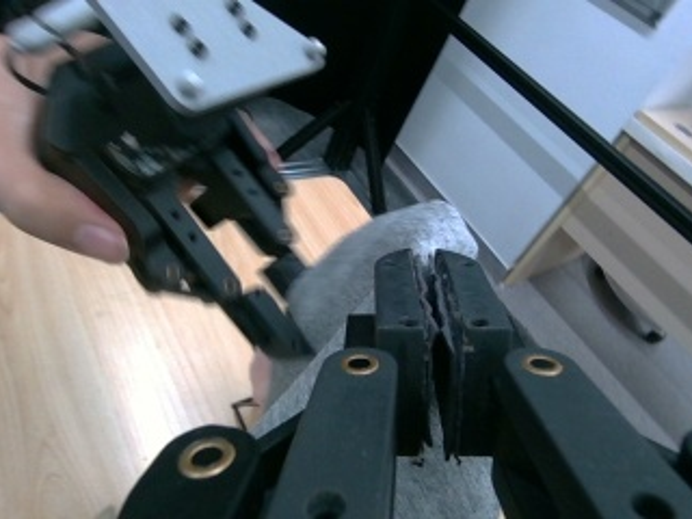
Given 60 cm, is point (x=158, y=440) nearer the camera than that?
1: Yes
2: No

1: Yes

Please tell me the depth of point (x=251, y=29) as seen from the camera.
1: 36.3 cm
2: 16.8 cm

2: 16.8 cm

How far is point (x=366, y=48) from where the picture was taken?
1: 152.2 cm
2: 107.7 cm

1: 152.2 cm

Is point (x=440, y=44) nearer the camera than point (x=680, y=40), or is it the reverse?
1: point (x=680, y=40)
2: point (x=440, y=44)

1: point (x=680, y=40)

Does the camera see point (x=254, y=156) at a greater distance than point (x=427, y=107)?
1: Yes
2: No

2: No

